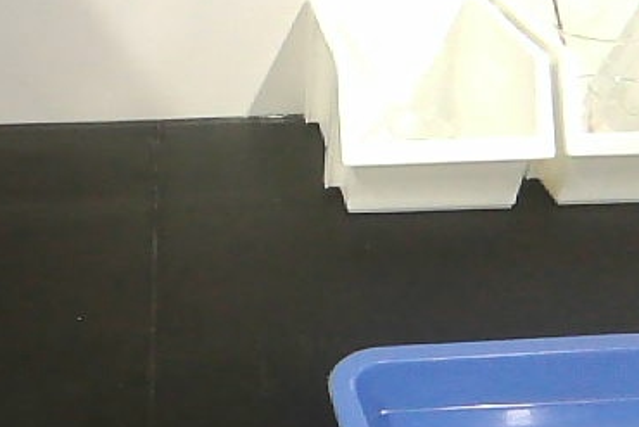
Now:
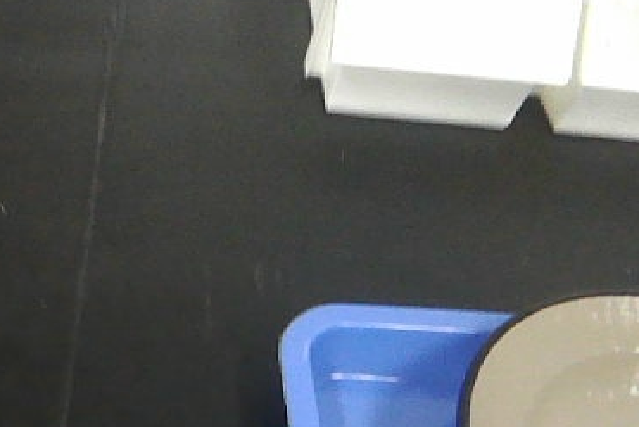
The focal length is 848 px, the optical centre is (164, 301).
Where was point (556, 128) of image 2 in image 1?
[559, 201]
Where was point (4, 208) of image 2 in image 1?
[79, 317]
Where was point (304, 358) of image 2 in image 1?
[352, 394]
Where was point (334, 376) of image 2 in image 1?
[383, 411]
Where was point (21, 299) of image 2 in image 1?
[101, 383]
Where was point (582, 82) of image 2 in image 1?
[568, 152]
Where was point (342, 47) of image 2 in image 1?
[351, 154]
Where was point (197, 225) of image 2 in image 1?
[246, 311]
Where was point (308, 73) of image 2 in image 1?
[327, 185]
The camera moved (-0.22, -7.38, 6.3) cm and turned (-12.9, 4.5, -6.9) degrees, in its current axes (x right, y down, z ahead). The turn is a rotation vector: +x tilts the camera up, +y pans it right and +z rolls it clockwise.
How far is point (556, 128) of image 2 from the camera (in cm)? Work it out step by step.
In image 1: (559, 201)
Lens distortion: small
With the camera's turn undone = (559, 201) rotated by (12.9, -4.5, 6.9) degrees = (517, 52)
Parallax in y = 52 − 128 = -76 px
Pixels from centre = 52 − 301 = -249 px
Depth = (focal length × move down − pixels from centre × move ahead) / parallax = (848 × (-7.38) − (-249) × 6.3) / (-76) = (-6258.24 − (-1568.7)) / (-76) = -4689.54 / (-76) = 61.7 cm
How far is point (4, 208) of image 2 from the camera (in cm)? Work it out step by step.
In image 1: (79, 317)
Lens distortion: small
With the camera's turn undone = (79, 317) rotated by (12.9, -4.5, 6.9) degrees = (19, 108)
Parallax in y = 108 − 208 = -100 px
Pixels from centre = 108 − 301 = -193 px
Depth = (focal length × move down − pixels from centre × move ahead) / parallax = (848 × (-7.38) − (-193) × 6.3) / (-100) = (-6258.24 − (-1215.9)) / (-100) = -5042.34 / (-100) = 50.4 cm
